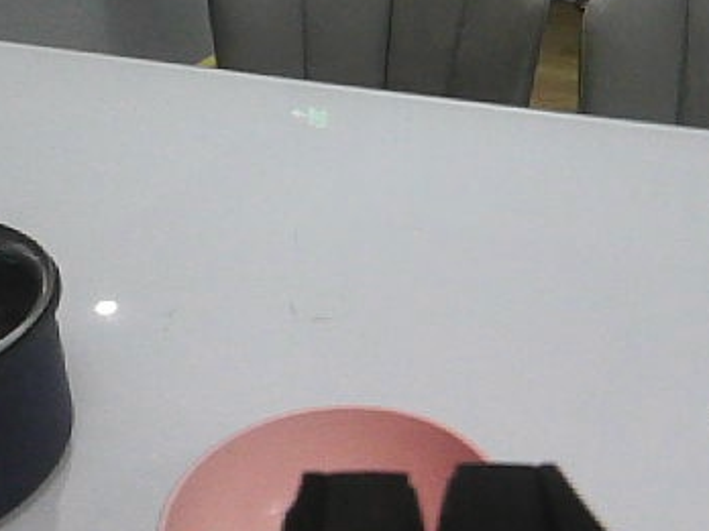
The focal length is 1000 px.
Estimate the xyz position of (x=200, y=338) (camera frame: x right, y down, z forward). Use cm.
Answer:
(-9.0, 4.3, 59.3)

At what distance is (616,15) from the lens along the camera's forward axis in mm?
1187

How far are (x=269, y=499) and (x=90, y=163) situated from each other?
474 millimetres

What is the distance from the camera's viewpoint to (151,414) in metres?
0.532

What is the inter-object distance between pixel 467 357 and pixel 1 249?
254 mm

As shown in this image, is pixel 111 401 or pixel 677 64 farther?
pixel 677 64

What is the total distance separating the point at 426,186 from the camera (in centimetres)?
77.7

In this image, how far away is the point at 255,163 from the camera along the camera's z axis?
0.816m

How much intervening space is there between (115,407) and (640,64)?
88.9cm

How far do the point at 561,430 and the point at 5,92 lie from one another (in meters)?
0.673

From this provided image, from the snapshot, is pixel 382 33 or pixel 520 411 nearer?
pixel 520 411

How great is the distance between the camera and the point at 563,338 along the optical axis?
587mm

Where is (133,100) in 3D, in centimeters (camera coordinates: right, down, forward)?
(-20.4, -15.3, 94.6)

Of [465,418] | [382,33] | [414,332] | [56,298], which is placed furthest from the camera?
[382,33]

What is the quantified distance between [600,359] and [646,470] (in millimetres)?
96

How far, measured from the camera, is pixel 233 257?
680 mm

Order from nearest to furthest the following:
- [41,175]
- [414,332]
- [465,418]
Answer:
[465,418] → [414,332] → [41,175]

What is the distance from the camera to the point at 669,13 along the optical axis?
121.0cm

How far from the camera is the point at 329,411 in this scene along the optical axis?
0.438 meters

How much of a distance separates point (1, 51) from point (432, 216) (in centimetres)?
58.1

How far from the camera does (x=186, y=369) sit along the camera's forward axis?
0.566 meters

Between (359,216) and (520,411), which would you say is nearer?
(520,411)

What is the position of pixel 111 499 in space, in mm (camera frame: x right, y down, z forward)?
(-113, 109, 476)
